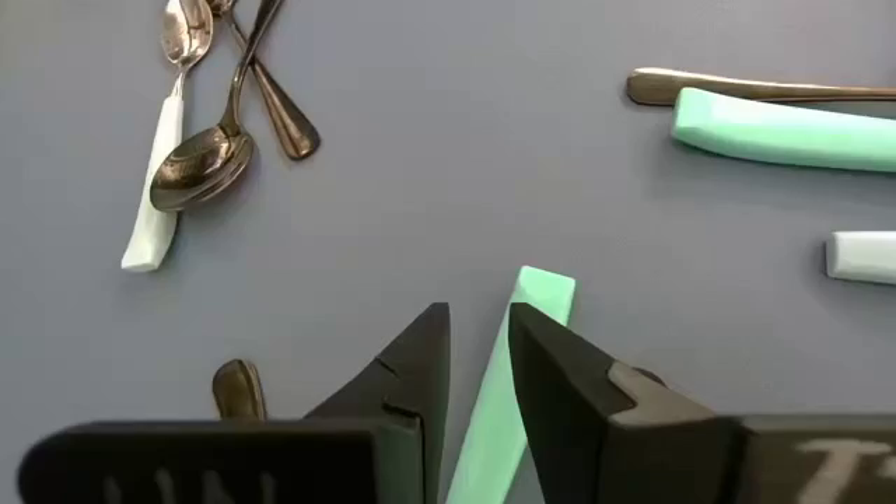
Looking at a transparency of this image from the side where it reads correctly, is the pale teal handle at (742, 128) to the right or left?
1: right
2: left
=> 1: right
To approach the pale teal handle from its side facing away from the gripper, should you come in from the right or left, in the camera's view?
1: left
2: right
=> 2: right
